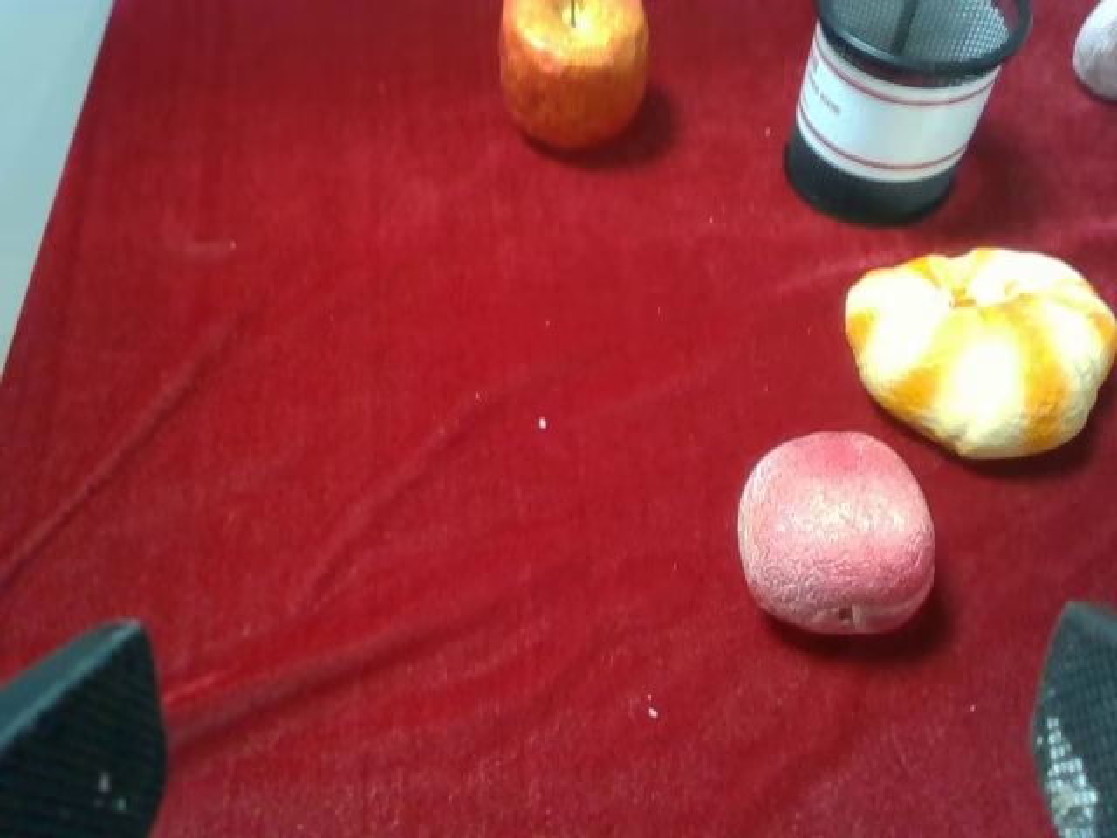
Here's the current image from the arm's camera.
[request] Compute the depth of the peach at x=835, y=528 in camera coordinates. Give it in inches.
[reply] Roughly 13.8 inches
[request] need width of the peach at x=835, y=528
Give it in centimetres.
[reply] Roughly 6.5 centimetres
